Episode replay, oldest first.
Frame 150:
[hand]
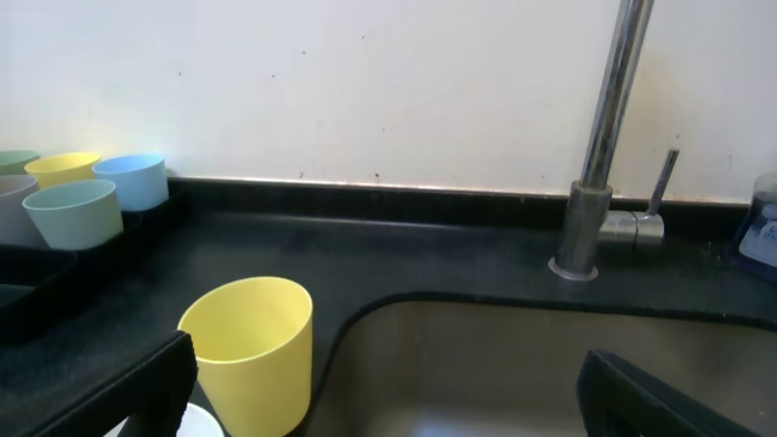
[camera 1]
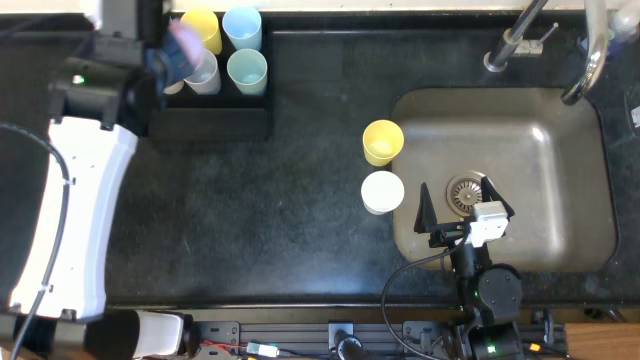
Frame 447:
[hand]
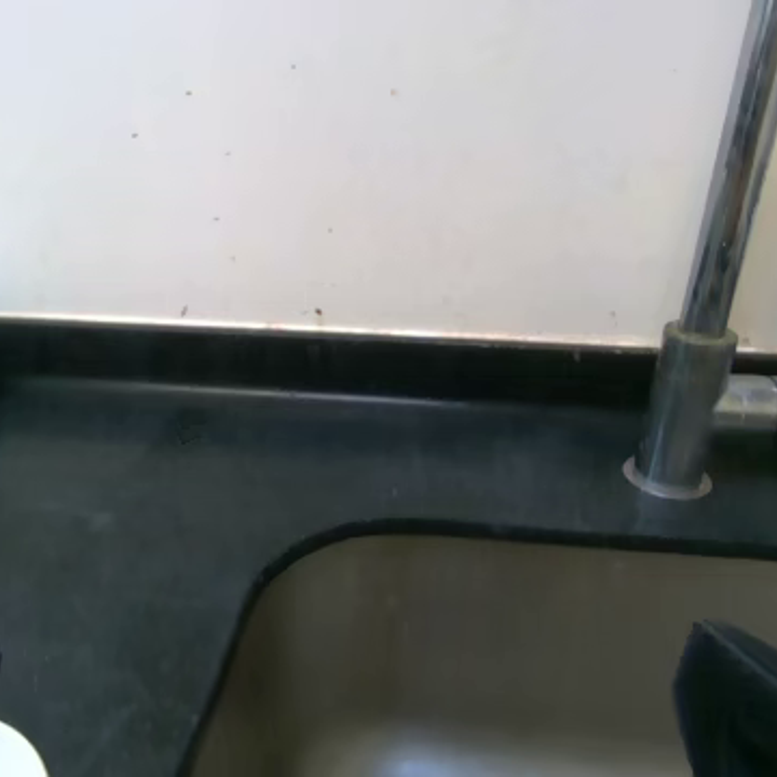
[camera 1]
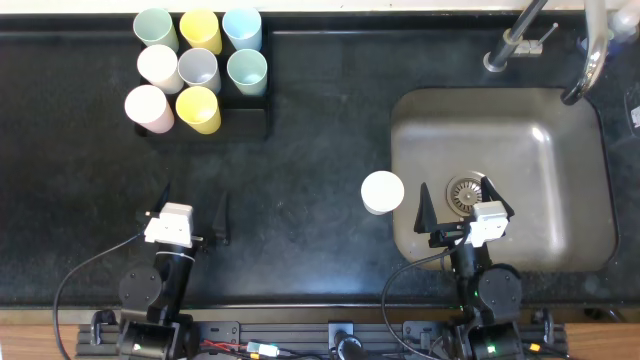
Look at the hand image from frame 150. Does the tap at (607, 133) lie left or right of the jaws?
From what I can see, right.
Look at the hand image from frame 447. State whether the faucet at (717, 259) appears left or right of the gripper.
Hmm, right.
